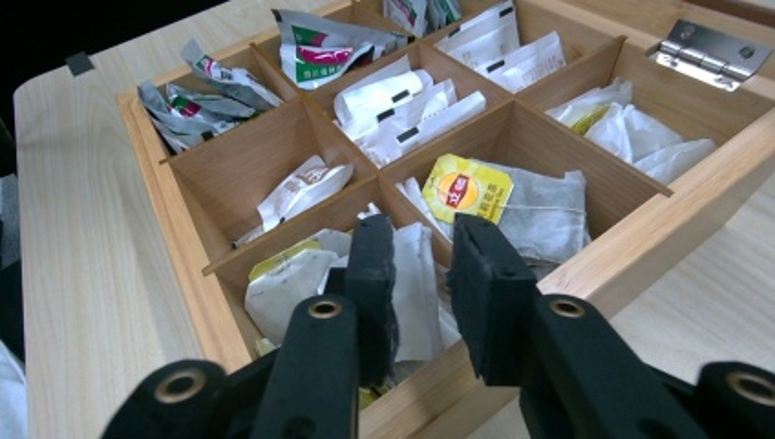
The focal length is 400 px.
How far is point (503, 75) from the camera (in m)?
0.20
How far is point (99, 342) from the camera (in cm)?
20.8
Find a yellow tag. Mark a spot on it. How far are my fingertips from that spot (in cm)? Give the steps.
Where the fingertips would meet: pixel (418, 242), depth ≈ 11.2 cm
Yellow tag: pixel (467, 187), depth ≈ 15.7 cm
Forward = object depth − fingertip depth = 15.7 − 11.2 = 4.5 cm
Right of the fingertips ≈ 2.3 cm
Down from the fingertips ≈ -1.9 cm
Total distance = √(forward² + right² + down²) = √(4.5² + 2.3² + (-1.9)²) = 5.4 cm
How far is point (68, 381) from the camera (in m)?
0.20
